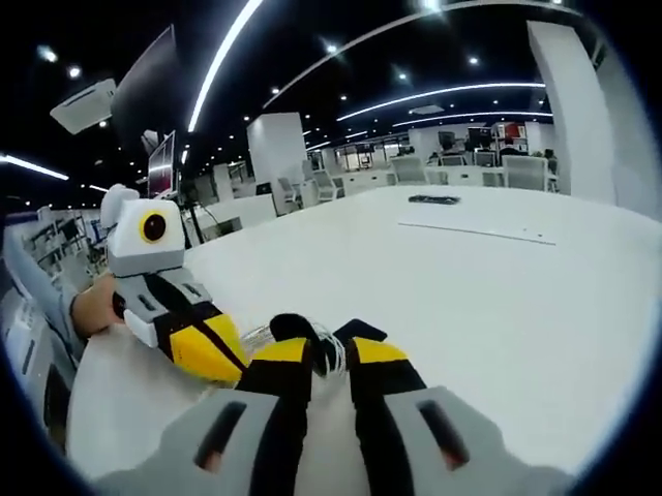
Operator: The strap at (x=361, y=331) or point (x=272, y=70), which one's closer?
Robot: strap at (x=361, y=331)
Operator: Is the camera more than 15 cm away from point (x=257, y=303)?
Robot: yes
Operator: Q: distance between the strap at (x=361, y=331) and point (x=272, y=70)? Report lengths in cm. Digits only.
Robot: 399
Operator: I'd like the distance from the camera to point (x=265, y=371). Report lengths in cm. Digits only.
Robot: 7
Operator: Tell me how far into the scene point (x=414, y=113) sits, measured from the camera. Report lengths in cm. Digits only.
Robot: 497
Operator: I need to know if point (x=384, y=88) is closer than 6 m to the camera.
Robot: yes
